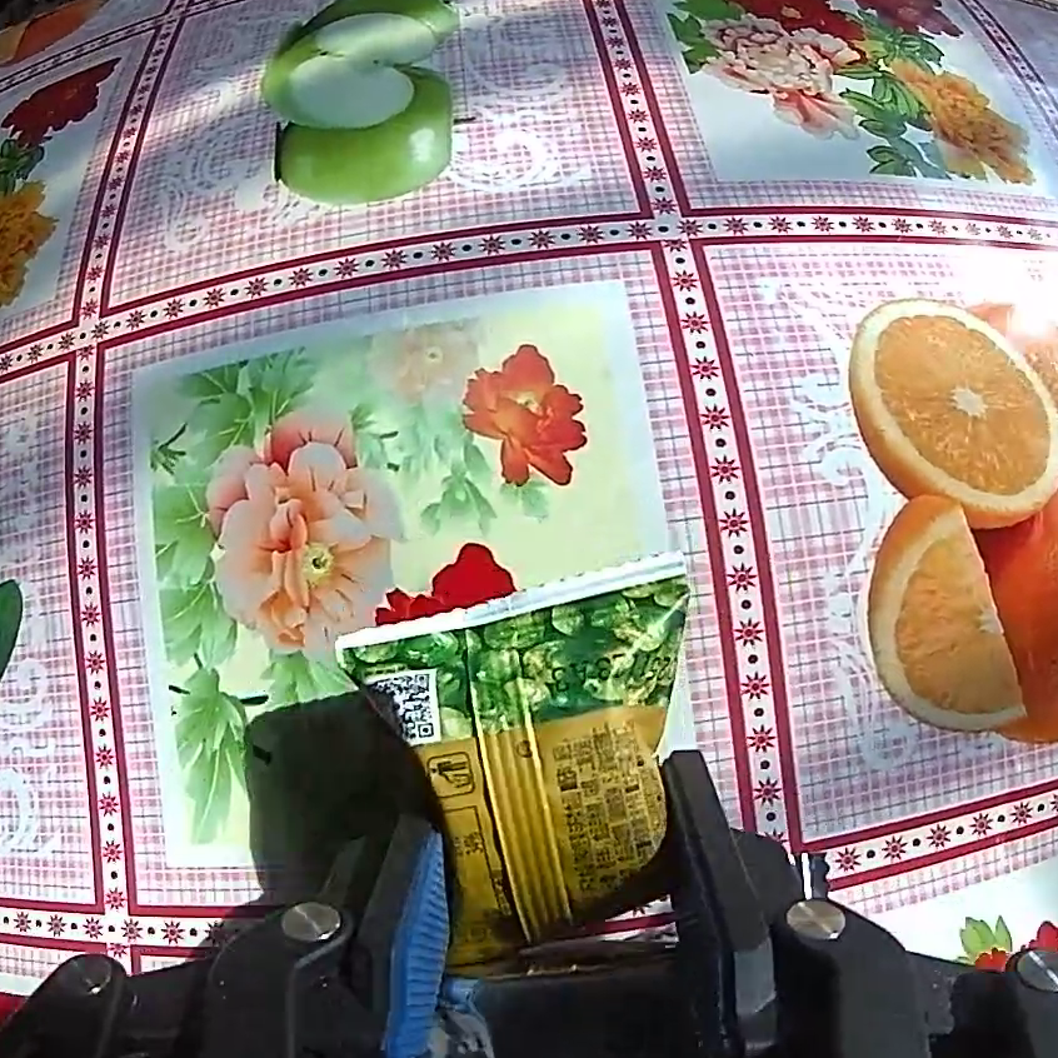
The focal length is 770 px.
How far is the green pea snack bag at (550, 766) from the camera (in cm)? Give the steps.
Actual size ~ 4.8 cm
Edges: (507, 596), (589, 920)
Apparent size = sqrt((589 - 507)**2 + (920 - 596)**2) = 334 px
Depth = focal length * actual size / apparent size = 770 * 4.8 / 334 = 11.1 cm
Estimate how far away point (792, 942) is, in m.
0.07
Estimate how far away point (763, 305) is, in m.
0.14
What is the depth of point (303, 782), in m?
0.13
